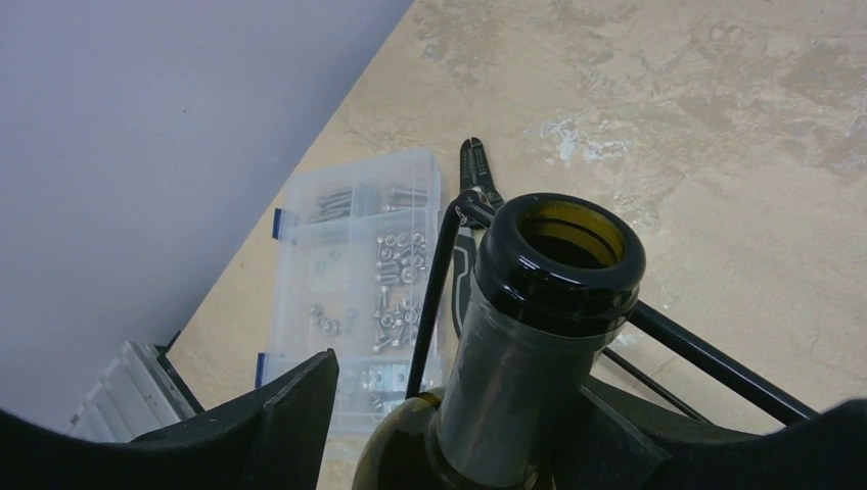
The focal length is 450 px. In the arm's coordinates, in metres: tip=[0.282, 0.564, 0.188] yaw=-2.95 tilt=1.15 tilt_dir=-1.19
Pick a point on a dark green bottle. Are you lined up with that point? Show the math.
Dark green bottle: pixel (467, 436)
Going straight down, the gripper lands at: (533, 390)
Error right in the image ≈ 0.024 m, after correcting for the viewing angle (in raw pixels, the point is left of the landing spot)
Error up in the image ≈ -0.022 m
Image right, in the arm's axes = (cos(yaw), sin(yaw)) = (cos(-2.95), sin(-2.95)) = (-0.982, -0.190)
Image up, in the arm's axes = (-sin(yaw), cos(yaw)) = (0.190, -0.982)
Move = error right × image right + error up × image up = 0.024 × (-0.982, -0.190) + (-0.022) × (0.190, -0.982) = (-0.028, 0.017) m
Goal = tip + move = (0.282, 0.564) + (-0.028, 0.017) = (0.254, 0.581) m
Length of the move = √((-0.028)² + 0.017²) = 0.033 m
Lined up (within 0.02 m)? 0.033 ≥ 0.02, so no
